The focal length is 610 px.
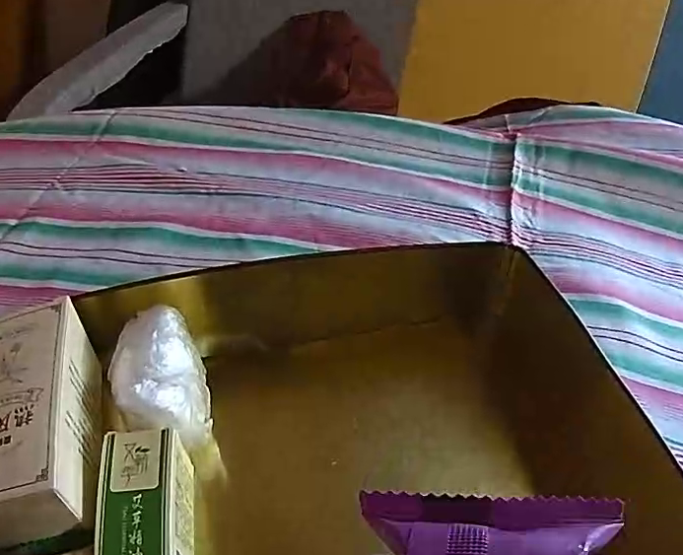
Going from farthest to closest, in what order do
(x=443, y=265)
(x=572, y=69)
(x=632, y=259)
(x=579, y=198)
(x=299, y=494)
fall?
(x=572, y=69) → (x=579, y=198) → (x=632, y=259) → (x=443, y=265) → (x=299, y=494)

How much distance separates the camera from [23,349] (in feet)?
0.752

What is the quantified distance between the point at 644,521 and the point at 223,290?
216 mm

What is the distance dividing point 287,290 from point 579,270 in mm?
204

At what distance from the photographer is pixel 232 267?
282mm

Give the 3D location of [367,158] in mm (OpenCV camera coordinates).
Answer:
(17, -94, 470)

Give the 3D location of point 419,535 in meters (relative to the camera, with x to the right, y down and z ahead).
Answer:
(0.014, 0.049, 0.107)

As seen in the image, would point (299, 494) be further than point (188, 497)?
Yes

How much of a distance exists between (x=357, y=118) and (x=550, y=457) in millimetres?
342

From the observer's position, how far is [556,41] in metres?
0.874

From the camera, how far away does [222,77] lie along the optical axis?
992mm

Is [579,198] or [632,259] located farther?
[579,198]

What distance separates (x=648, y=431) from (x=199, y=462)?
192mm

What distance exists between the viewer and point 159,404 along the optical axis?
0.230 metres

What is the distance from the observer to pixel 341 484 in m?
0.251

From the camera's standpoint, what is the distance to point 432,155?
48.0cm

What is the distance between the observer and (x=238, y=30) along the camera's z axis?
954mm

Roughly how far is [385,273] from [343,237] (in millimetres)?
96

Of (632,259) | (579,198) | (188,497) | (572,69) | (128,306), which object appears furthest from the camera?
(572,69)

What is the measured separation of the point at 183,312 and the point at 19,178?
28.1cm

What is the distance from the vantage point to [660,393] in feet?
0.986

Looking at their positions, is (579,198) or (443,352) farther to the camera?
(579,198)

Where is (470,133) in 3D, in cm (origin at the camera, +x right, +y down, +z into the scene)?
(10.5, -12.6, 50.3)
